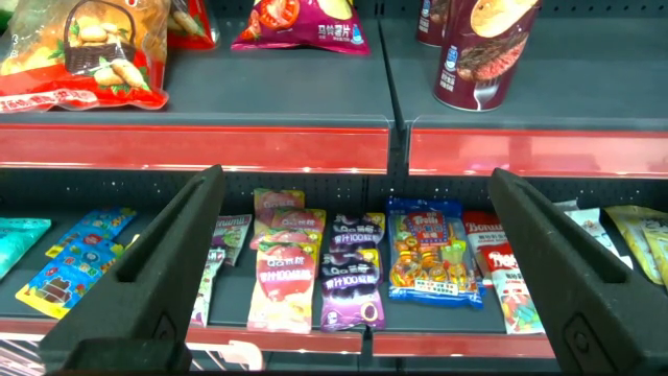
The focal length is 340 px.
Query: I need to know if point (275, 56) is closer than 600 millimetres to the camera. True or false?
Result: True.
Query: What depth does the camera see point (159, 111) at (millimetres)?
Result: 320 millimetres from the camera.
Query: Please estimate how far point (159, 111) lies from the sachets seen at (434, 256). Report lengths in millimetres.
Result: 514 millimetres or so.
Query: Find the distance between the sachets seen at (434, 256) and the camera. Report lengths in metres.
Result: Its depth is about 0.643 metres.
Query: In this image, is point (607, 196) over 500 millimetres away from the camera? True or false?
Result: True.
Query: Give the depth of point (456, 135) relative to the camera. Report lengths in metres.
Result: Around 0.296 metres.
